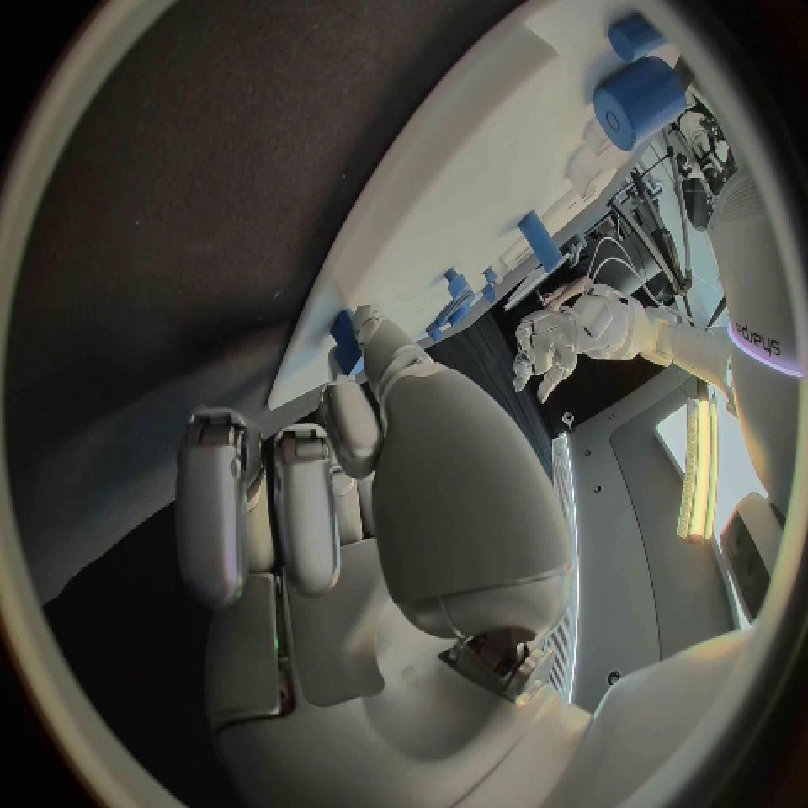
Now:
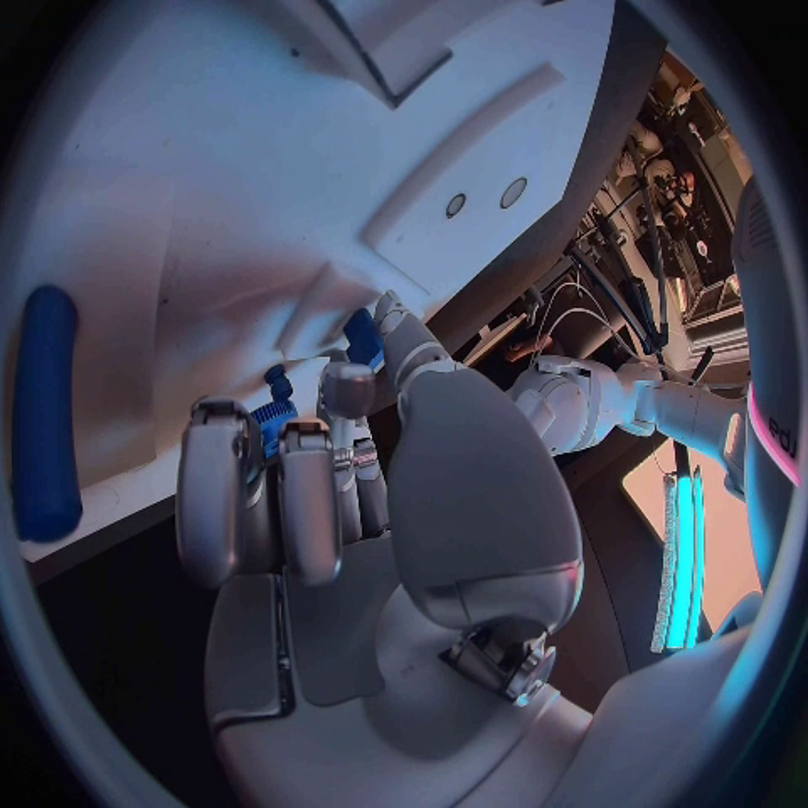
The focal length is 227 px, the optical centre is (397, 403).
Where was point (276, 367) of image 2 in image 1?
[489, 267]
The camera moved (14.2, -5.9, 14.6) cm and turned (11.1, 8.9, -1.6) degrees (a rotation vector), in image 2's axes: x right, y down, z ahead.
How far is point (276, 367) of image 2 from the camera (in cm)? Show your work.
Same point in image 1: (489, 267)
Lens distortion: too large to triangulate
Depth ≈ 12.3 cm
